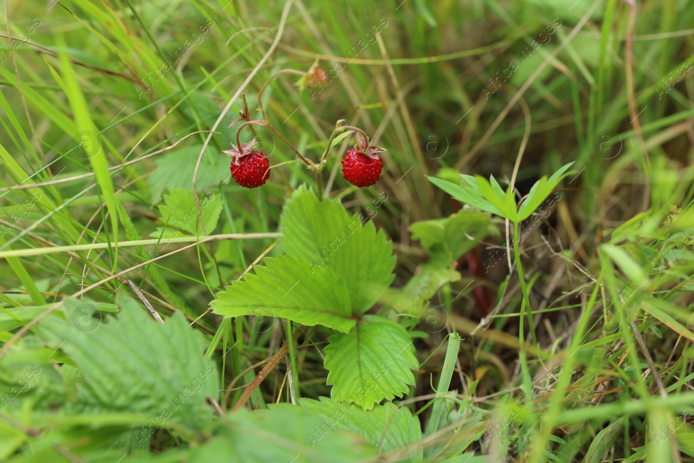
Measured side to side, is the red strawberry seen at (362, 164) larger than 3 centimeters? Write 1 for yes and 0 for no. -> 0
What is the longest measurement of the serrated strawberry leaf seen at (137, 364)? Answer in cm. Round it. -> 5
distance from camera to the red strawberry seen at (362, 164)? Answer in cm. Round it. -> 17
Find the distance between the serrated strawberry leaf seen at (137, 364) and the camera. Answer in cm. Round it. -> 13
